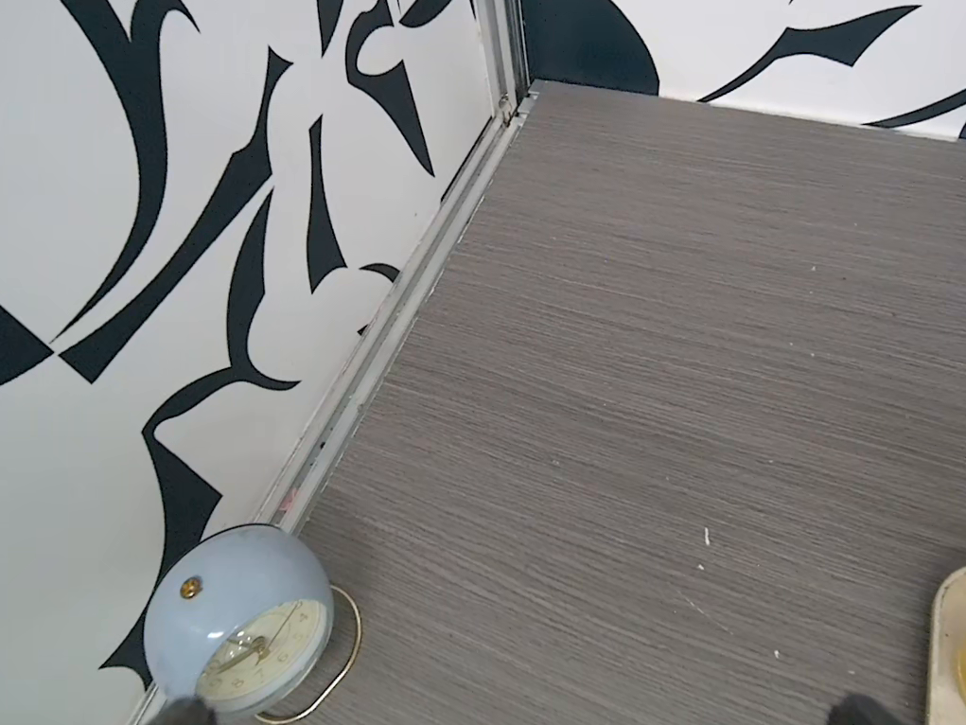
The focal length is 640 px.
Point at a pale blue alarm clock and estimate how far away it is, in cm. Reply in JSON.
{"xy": [242, 602], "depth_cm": 29.6}
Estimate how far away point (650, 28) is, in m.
0.556
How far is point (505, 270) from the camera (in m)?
0.503
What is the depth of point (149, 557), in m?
0.392
